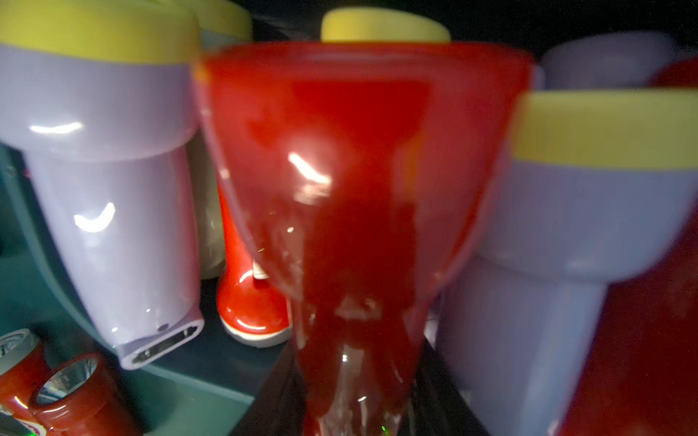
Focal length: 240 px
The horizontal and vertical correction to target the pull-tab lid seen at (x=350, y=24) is 0.00 meters to the left and 0.10 meters up.
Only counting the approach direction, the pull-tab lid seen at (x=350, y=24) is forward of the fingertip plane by 0.03 meters.
